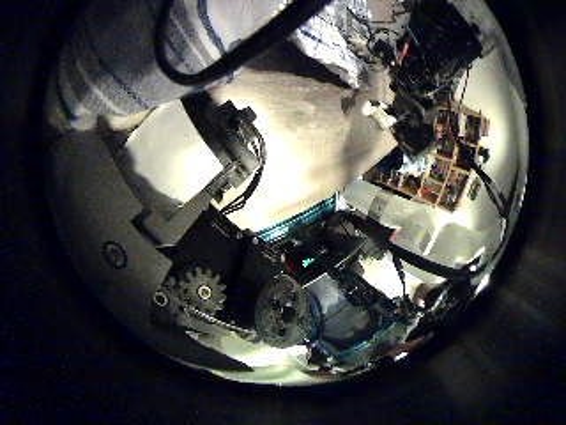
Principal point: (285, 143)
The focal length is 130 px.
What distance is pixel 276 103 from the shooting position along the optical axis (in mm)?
176

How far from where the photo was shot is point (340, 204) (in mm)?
436

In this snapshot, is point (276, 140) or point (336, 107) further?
point (336, 107)

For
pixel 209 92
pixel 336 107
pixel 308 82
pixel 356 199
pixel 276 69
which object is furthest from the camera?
pixel 356 199

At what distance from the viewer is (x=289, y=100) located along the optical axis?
0.183 meters

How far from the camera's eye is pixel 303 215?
38.8cm

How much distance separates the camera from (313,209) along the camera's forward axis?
0.405 metres

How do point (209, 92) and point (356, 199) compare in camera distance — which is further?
point (356, 199)

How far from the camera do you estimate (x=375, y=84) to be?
0.892ft

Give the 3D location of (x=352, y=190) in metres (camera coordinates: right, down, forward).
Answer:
(0.219, 0.152, 0.392)

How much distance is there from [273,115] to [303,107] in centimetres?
5.0

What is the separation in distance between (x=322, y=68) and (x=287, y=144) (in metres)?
0.136

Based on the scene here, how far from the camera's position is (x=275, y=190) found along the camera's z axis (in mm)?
206

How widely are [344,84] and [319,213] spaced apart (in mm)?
403

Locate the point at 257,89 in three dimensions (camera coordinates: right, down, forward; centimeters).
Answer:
(-3.5, -6.8, 16.0)

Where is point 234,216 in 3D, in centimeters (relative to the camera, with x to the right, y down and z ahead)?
(-7.9, 11.4, 18.3)

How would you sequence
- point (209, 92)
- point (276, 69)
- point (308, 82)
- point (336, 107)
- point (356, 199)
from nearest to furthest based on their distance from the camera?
point (209, 92), point (276, 69), point (308, 82), point (336, 107), point (356, 199)

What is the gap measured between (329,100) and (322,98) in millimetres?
16

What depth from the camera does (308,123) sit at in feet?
0.674

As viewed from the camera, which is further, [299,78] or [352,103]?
[352,103]

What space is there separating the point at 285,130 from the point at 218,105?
95mm

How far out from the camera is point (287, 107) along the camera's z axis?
7.25 inches

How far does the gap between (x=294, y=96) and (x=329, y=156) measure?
13.0cm
